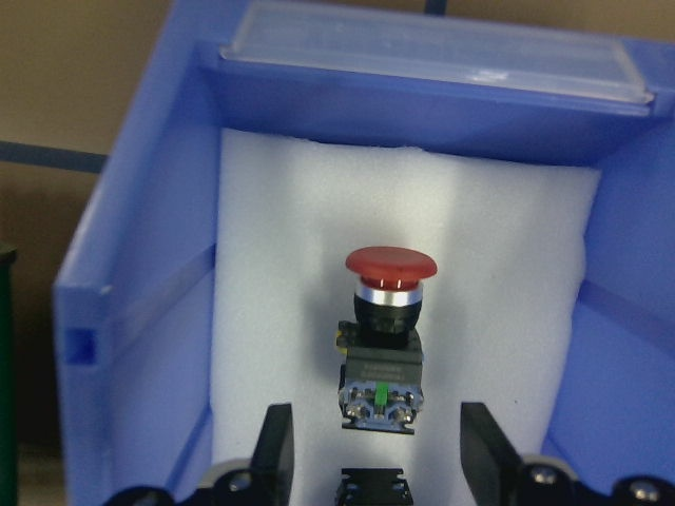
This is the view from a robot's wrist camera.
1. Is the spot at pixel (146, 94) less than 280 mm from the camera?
Yes
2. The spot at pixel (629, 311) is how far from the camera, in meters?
0.209
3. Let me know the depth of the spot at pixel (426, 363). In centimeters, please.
25.3
